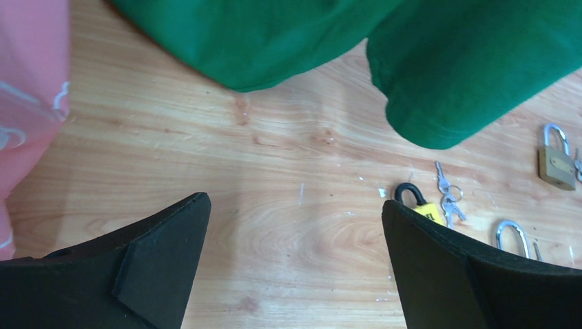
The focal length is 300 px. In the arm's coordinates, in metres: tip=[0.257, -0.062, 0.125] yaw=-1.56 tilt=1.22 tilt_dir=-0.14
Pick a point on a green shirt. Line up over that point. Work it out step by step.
Green shirt: at (465, 55)
Going straight down, the gripper lands at: (245, 228)
Error right in the image ≈ 0.074 m
Error up in the image ≈ 0.076 m
Image right, in the arm's axes = (cos(yaw), sin(yaw)) = (cos(-1.56), sin(-1.56)) = (0.011, -1.000)
Image up, in the arm's axes = (-sin(yaw), cos(yaw)) = (1.000, 0.011)
Move = error right × image right + error up × image up = 0.074 × (0.011, -1.000) + 0.076 × (1.000, 0.011) = (0.077, -0.073) m
New position = tip + move = (0.257, -0.062) + (0.077, -0.073) = (0.334, -0.135) m
Distance to move = √(0.077² + (-0.073)²) = 0.106 m
Lined up to begin with (within 0.02 m)? 0.106 ≥ 0.02, so no
